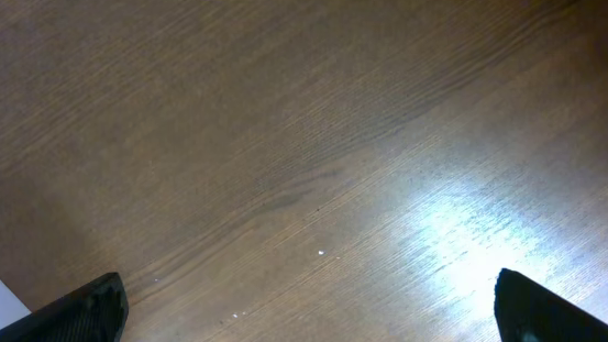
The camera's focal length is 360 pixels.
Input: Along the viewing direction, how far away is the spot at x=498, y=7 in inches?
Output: 13.6
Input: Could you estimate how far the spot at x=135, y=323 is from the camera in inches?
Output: 13.9
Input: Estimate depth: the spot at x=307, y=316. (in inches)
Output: 14.6
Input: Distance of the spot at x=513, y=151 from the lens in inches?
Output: 14.5
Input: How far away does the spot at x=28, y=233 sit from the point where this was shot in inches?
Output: 12.9
